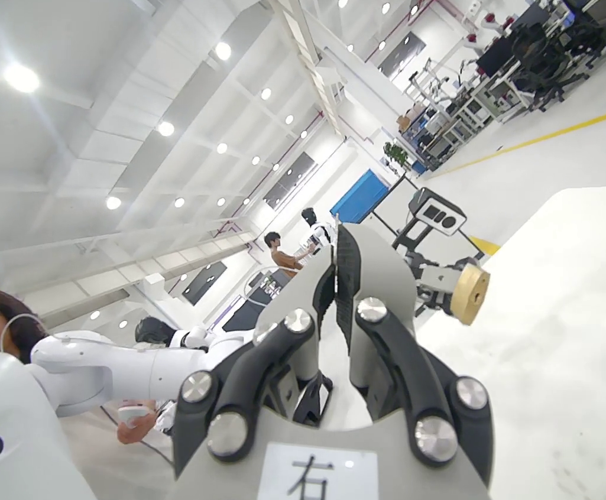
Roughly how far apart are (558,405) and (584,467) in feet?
0.221

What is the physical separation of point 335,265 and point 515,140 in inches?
177.41

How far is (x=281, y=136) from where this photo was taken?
21.657ft

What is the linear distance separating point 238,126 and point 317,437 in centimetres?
588.5

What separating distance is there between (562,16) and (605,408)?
513.0cm

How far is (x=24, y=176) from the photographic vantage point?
303.8cm

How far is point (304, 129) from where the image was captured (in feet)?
22.116

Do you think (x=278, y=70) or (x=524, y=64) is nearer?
(x=524, y=64)

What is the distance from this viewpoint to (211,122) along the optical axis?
15.367ft

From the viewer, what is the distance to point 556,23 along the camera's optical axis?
119.38 inches

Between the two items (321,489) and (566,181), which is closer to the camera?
(321,489)

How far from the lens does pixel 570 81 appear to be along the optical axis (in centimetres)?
290.4

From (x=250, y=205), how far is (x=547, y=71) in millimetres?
5818

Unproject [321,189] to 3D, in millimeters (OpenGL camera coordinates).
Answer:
(497, 1434, -6544)

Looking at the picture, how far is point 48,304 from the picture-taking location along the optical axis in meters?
4.043

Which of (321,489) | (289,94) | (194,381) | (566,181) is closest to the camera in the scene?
(321,489)

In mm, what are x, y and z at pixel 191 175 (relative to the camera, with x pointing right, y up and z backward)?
(-2003, 1388, -5238)

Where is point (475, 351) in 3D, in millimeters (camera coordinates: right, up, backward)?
(278, -161, -430)

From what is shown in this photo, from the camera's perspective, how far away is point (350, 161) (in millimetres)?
6464

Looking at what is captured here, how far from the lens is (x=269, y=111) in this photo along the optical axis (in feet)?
18.620

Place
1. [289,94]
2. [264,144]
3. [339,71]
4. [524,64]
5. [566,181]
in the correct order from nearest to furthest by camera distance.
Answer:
[566,181], [524,64], [339,71], [289,94], [264,144]

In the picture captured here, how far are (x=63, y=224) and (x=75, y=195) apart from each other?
503 mm

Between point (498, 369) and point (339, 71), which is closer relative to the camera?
point (498, 369)
